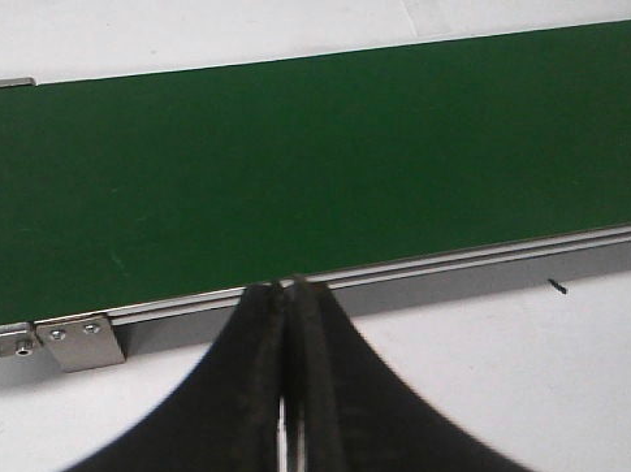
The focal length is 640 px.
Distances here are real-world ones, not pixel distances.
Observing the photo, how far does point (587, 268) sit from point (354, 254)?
180 millimetres

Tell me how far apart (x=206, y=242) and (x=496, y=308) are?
0.618 ft

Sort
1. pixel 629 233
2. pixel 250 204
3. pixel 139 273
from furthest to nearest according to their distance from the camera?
1. pixel 629 233
2. pixel 250 204
3. pixel 139 273

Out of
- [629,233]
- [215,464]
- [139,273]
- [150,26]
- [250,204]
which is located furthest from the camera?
[150,26]

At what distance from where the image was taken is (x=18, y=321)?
0.986 feet

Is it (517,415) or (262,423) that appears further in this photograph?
(517,415)

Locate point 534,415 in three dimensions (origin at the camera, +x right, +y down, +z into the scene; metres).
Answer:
(0.122, 0.099, 0.377)

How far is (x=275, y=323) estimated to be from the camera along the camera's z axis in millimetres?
102

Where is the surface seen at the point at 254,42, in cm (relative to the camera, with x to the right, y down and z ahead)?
(-4.8, -15.4, 49.4)

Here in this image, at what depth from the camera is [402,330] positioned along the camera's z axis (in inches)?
15.45

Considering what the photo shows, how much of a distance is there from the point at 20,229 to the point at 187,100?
0.391ft

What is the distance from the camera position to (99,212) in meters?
0.333

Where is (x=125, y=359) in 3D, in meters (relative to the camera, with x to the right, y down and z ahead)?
(-0.108, 0.070, 0.366)

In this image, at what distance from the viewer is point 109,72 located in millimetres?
465

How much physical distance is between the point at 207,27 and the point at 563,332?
339 millimetres

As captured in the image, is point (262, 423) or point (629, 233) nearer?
point (262, 423)

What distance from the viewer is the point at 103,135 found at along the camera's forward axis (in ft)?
1.168

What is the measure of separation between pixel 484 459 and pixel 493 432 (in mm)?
323

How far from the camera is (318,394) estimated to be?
0.264 ft

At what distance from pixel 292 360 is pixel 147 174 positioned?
0.266 m

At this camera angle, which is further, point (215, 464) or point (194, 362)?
point (194, 362)

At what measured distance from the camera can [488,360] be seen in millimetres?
389

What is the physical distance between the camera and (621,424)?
0.380m
